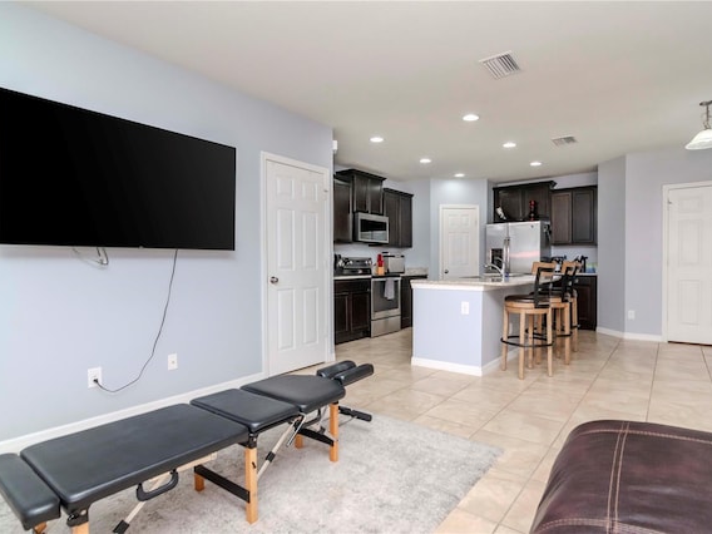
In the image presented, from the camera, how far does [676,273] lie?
5.30 meters

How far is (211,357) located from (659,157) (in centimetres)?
601

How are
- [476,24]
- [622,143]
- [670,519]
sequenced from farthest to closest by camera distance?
[622,143]
[476,24]
[670,519]

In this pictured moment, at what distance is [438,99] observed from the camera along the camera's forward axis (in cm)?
371

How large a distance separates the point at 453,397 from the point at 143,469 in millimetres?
2452

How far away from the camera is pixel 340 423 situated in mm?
2790

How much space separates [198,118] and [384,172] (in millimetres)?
3969

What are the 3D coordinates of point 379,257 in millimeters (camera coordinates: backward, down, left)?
(-6605, -151, -377)

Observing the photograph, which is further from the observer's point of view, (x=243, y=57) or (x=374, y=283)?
(x=374, y=283)

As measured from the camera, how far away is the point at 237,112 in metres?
3.57

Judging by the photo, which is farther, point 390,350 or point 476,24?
point 390,350

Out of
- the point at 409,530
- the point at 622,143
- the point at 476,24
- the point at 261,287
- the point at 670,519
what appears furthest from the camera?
the point at 622,143

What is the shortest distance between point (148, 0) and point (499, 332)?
3.97m

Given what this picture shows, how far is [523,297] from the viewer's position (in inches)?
164

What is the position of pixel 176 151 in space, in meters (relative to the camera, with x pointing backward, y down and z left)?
(-3.03, -0.84, 1.30)

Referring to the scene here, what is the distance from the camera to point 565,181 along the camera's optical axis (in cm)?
692

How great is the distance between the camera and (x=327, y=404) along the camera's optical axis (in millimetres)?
2132

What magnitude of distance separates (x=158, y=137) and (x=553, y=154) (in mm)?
4911

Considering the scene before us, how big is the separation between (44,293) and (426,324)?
10.3 ft

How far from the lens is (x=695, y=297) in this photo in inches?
204

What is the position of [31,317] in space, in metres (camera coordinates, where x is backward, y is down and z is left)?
(-2.47, 0.30, 1.89)

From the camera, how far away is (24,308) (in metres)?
2.44
